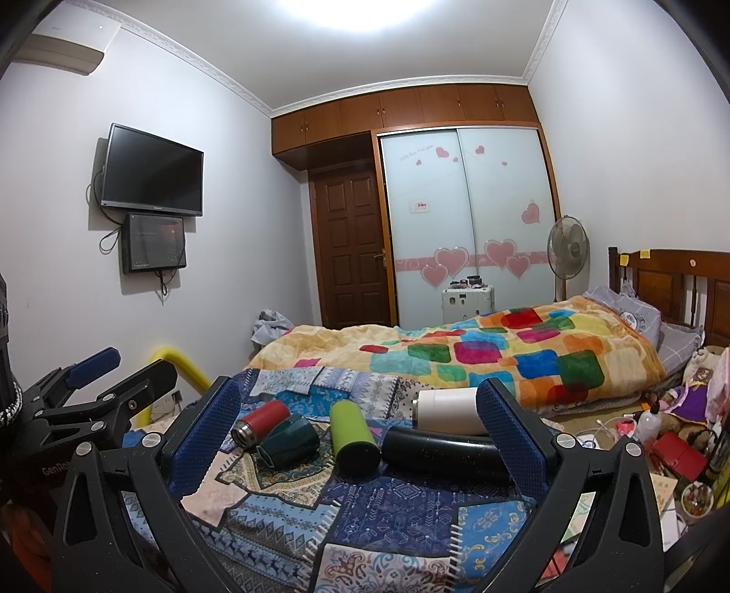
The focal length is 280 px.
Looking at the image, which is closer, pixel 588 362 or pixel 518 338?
pixel 588 362

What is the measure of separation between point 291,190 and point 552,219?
2611 millimetres

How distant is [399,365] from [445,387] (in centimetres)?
15.3

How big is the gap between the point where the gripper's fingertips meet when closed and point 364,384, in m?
0.644

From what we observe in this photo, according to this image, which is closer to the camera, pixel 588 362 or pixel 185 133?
pixel 588 362

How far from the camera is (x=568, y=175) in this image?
5.162 ft

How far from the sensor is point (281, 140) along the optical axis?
240.5 centimetres

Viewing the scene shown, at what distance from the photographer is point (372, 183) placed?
9.400 feet

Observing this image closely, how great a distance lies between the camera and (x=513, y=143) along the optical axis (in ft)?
6.193

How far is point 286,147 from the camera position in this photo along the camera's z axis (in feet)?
7.885

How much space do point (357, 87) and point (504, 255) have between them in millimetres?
2048

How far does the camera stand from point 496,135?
1918mm

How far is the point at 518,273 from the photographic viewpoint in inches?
80.82

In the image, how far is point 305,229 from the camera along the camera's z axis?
313.0cm

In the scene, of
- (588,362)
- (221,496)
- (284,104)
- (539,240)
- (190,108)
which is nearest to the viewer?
(221,496)

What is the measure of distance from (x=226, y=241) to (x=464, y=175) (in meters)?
1.946

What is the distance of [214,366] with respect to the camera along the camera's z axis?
1.629 meters

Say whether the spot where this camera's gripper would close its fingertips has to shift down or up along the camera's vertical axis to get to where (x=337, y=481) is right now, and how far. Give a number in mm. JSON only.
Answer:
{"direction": "down", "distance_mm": 221}

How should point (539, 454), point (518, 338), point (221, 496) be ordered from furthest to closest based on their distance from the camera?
point (518, 338), point (221, 496), point (539, 454)

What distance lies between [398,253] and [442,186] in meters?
0.691

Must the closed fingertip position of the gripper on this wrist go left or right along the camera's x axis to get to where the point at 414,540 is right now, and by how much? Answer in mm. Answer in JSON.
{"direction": "right", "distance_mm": 62}

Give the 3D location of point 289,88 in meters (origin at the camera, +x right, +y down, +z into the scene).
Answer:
(-0.618, -1.959, 1.979)

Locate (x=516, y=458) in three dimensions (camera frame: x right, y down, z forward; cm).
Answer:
(5.7, 5.6, 7.8)

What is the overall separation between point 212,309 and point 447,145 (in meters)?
2.246

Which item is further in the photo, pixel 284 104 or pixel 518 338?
pixel 284 104

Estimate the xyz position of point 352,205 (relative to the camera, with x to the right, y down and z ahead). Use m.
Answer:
(-0.051, -1.057, 2.968)

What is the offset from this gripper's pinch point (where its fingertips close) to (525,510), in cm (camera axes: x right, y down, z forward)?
(20.2, 21.4, 9.5)
